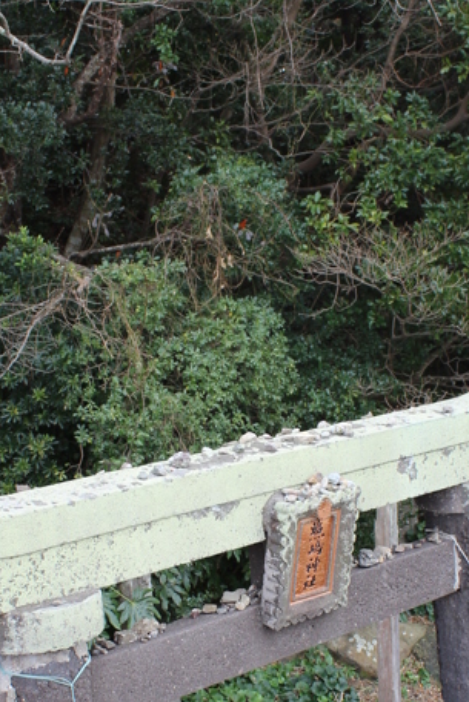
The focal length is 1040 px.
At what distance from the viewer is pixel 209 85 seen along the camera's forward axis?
34.4 feet

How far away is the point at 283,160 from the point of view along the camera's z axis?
34.0 ft

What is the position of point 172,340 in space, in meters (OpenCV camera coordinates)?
(-0.50, -0.07, 8.54)

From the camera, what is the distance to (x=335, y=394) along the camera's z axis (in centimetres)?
992

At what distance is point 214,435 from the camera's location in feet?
27.5

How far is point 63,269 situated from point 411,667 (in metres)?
4.79

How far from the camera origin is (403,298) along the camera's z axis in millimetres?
9359

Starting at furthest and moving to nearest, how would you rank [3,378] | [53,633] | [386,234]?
[386,234]
[3,378]
[53,633]

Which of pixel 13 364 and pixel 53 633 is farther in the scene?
pixel 13 364

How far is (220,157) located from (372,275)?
182 centimetres

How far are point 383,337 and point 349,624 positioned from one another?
606 cm

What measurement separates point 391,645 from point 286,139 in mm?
5618

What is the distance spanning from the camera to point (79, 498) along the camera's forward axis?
333 cm

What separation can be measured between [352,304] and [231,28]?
2934 mm

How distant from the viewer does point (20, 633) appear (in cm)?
328

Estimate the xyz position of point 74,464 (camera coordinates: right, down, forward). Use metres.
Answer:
(-1.32, 0.94, 8.52)

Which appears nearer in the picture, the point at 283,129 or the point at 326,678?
the point at 326,678

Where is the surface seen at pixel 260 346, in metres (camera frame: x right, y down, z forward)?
(0.22, -0.02, 8.92)

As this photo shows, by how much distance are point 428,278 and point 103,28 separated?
374 centimetres

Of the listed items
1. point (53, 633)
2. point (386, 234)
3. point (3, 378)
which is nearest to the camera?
point (53, 633)

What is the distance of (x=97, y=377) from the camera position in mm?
8325

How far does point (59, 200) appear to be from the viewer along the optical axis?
11.0 m

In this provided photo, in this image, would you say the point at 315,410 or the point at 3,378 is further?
the point at 315,410
